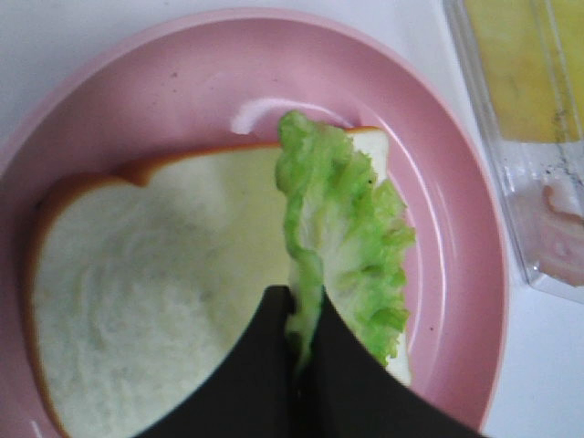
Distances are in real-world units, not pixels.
From the spot at 27,203 to the spot at 179,375 it is 6 centimetres.
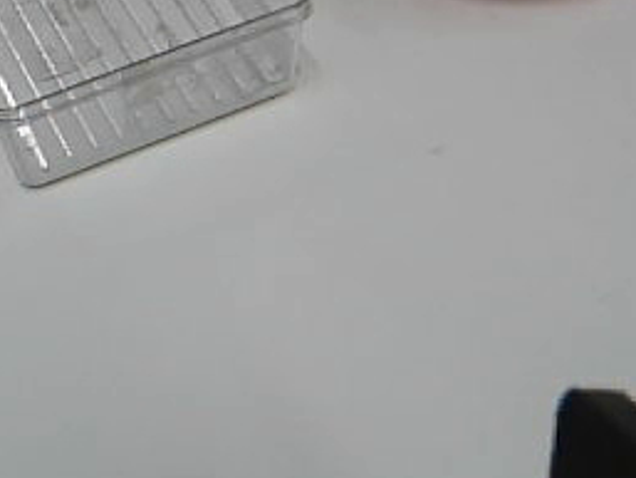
From the spot at 330,102 to the spot at 617,40 it is 12 centimetres.
